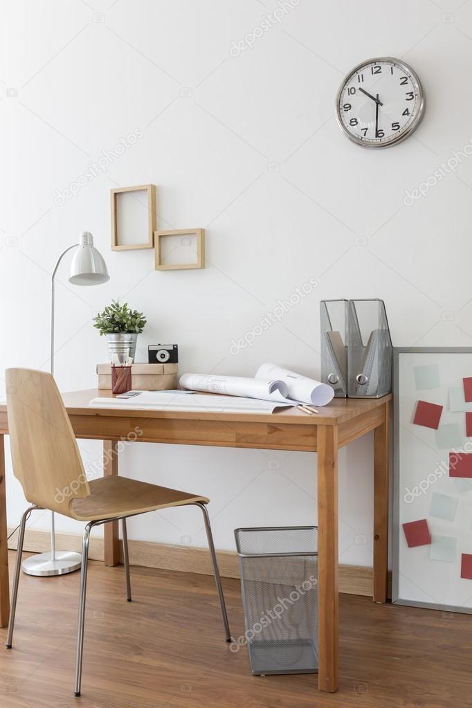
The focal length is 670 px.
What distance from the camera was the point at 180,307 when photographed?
2.56 meters

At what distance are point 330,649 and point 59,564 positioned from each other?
1.33 metres

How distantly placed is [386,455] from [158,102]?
1580mm

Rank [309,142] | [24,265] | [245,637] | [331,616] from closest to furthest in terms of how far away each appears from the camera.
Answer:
1. [331,616]
2. [245,637]
3. [309,142]
4. [24,265]

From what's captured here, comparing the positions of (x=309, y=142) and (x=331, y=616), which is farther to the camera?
(x=309, y=142)

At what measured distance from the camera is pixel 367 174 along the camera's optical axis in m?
2.24

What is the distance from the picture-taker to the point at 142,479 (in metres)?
2.65

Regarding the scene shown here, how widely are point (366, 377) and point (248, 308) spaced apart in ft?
1.89

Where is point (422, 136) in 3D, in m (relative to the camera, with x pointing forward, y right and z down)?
(2.17, 0.61, -0.71)

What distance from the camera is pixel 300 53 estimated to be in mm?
2326

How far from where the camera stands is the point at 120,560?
2629 mm

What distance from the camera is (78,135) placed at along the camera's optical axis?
2.75 metres

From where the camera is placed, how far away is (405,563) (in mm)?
2191

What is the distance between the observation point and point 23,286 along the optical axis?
9.44ft

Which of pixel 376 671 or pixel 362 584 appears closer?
pixel 376 671

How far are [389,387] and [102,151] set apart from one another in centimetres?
149

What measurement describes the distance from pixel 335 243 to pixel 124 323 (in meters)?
0.83

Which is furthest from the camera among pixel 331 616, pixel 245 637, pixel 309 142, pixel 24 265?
pixel 24 265

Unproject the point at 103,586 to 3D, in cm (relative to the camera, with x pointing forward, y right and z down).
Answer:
(239, -48, 84)

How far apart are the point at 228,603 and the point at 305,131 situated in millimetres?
1641

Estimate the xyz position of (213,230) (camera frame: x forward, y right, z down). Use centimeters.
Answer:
(249, -8, -46)

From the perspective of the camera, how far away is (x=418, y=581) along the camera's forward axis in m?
2.18

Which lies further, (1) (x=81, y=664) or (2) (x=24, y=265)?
(2) (x=24, y=265)
